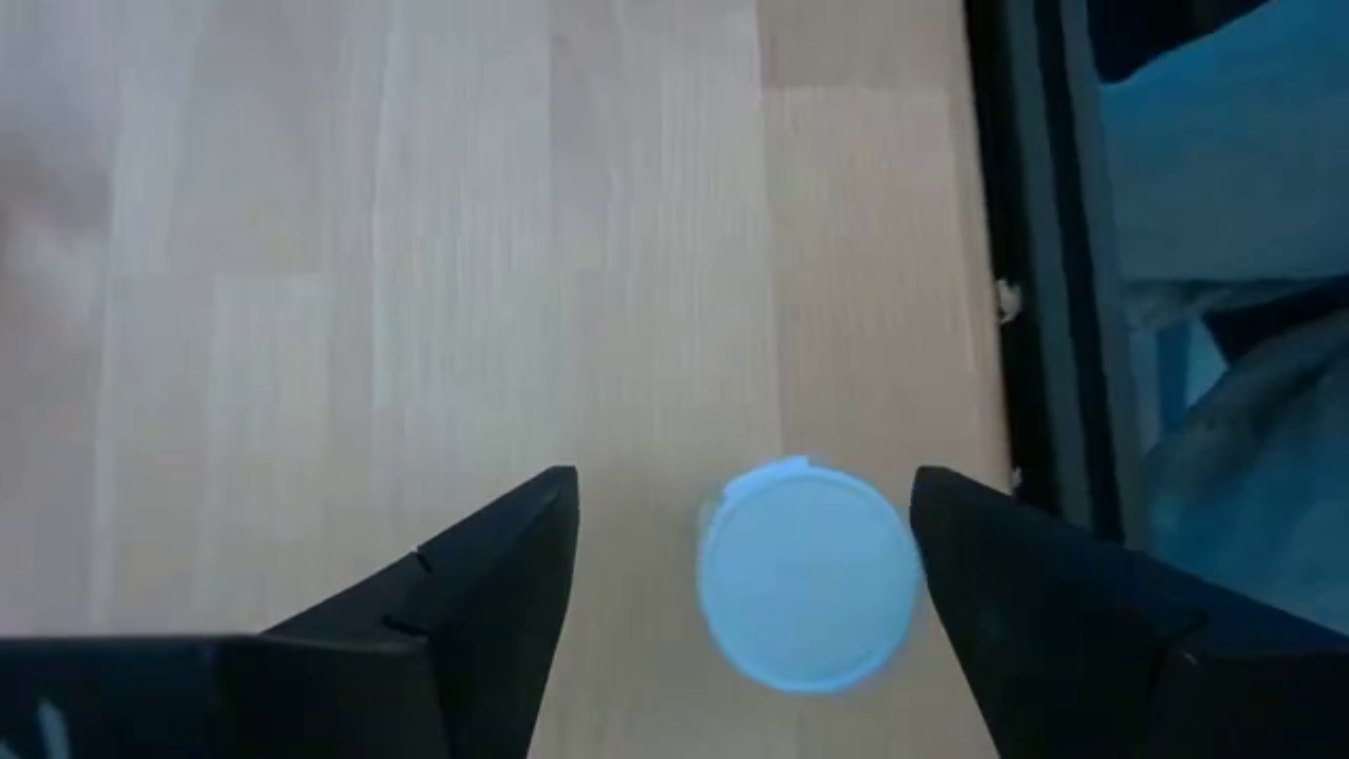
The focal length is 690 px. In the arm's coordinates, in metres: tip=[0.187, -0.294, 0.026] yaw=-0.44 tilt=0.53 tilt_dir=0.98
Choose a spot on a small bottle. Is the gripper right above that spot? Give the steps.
Small bottle: pixel (812, 578)
Going straight down, the gripper lands at: (744, 505)
Gap right in the image ~ 0.003 m
Gap up in the image ~ -0.009 m
Image right, in the arm's axes = (cos(yaw), sin(yaw)) = (cos(-0.44), sin(-0.44)) = (0.905, -0.426)
Image up, in the arm's axes = (-sin(yaw), cos(yaw)) = (0.426, 0.905)
Move = gap right * image right + gap up * image up = 0.003 * (0.905, -0.426) + (-0.009) * (0.426, 0.905) = (-0.001, -0.009) m
Goal = tip + move = (0.187, -0.294) + (-0.001, -0.009) = (0.186, -0.303) m
Length of the move = sqrt((-0.001)**2 + (-0.009)**2) = 0.009 m
Lined up (within 0.02 m)? 0.009 < 0.02, so yes
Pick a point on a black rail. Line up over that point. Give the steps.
Black rail: pixel (1048, 251)
Going straight down, the gripper lands at: (744, 505)
Gap right in the image ~ 0.073 m
Gap up in the image ~ 0.054 m
Image right, in the arm's axes = (cos(yaw), sin(yaw)) = (cos(-0.44), sin(-0.44)) = (0.905, -0.426)
Image up, in the arm's axes = (-sin(yaw), cos(yaw)) = (0.426, 0.905)
Move = gap right * image right + gap up * image up = 0.073 * (0.905, -0.426) + 0.054 * (0.426, 0.905) = (0.089, 0.018) m
Goal = tip + move = (0.187, -0.294) + (0.089, 0.018) = (0.276, -0.276) m
Length of the move = sqrt(0.089**2 + 0.018**2) = 0.091 m
Lined up before the move (within 0.02 m)? 0.091 >= 0.02, so no
